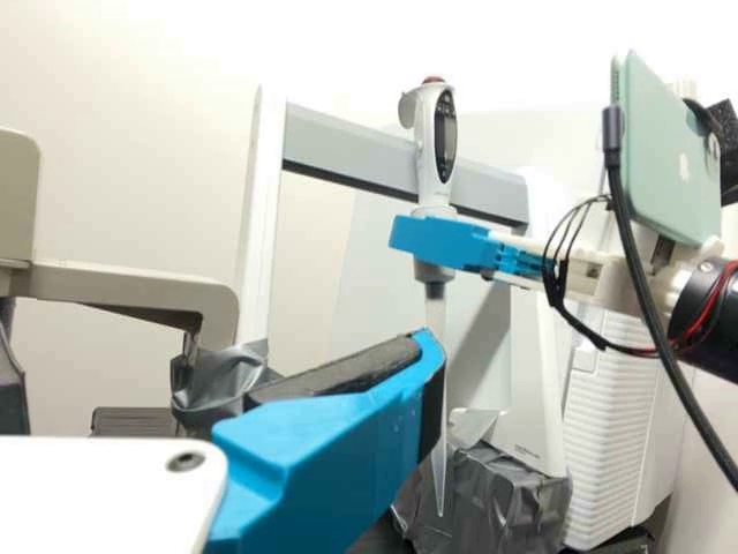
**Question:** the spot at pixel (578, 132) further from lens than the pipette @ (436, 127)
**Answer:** yes

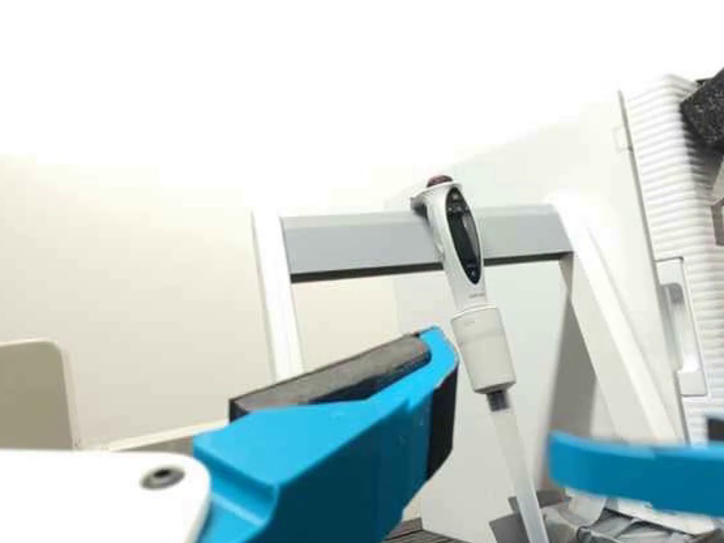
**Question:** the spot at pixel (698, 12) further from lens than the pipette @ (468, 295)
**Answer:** yes

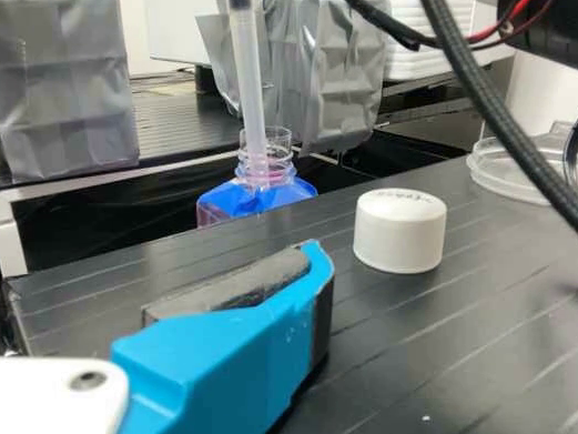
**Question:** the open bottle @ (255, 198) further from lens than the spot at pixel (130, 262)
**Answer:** yes

